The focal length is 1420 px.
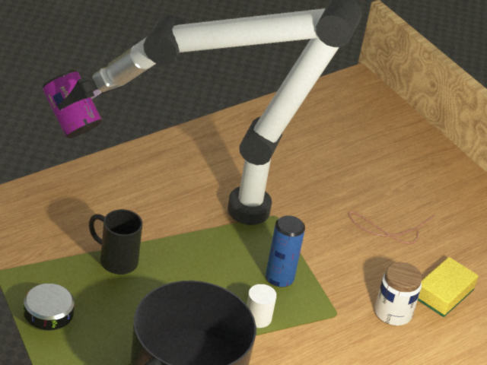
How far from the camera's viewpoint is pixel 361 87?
3044 mm

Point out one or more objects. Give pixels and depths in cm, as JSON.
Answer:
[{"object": "sponge", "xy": [447, 287], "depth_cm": 255.8}, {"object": "cylinder", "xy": [262, 304], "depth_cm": 243.5}]

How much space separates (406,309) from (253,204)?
0.36m

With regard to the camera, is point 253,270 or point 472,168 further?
point 472,168

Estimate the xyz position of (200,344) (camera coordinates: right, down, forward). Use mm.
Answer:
(-73, 277, 2420)

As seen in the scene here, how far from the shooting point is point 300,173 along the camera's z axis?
280.4 centimetres

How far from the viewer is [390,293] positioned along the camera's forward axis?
2.47m

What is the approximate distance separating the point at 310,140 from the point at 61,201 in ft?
1.78

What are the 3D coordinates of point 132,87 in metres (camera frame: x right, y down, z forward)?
(-0.324, -0.280, 4.165)

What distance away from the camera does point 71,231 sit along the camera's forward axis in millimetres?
2598

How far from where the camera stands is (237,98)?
4.19 metres

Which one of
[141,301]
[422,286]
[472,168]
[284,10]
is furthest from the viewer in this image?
[284,10]

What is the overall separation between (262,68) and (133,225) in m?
1.85

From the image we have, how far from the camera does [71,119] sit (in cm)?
263.6

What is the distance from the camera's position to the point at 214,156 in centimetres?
281.1

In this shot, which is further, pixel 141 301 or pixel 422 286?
pixel 422 286

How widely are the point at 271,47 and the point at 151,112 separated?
518 mm

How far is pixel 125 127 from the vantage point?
13.194ft
